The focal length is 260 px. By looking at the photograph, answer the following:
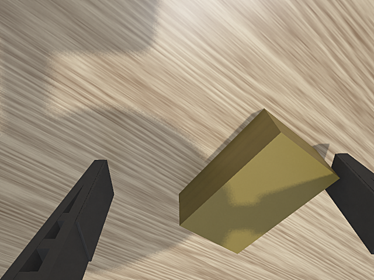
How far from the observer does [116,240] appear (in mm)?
134

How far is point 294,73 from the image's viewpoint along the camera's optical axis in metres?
0.091

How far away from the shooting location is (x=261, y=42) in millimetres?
85

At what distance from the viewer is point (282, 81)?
0.303 feet

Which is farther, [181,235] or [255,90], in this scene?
[181,235]

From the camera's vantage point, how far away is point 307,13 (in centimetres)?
8.1

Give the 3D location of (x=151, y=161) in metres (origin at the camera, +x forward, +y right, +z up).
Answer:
(0.108, -0.015, -0.009)

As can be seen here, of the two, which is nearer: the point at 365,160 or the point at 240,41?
the point at 240,41

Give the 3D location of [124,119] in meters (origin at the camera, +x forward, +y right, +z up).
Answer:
(0.098, -0.023, 0.008)

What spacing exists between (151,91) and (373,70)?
0.079 m

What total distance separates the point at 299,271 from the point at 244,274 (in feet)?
0.108

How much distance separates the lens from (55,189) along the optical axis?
11.4 centimetres

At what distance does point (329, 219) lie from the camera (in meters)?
0.132

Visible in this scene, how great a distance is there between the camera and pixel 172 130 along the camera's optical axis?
10.1 centimetres

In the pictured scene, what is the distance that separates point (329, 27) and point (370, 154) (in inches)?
2.38

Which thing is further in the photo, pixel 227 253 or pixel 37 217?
pixel 227 253

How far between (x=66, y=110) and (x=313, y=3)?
90mm
